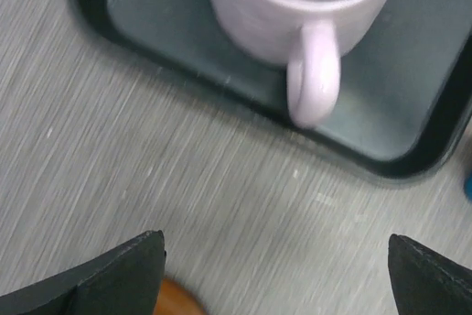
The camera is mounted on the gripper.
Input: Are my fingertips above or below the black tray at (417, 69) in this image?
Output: below
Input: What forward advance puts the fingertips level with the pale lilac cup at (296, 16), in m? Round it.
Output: 0.08 m
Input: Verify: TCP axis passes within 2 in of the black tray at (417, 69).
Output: nope
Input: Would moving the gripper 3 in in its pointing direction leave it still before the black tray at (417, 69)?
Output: yep
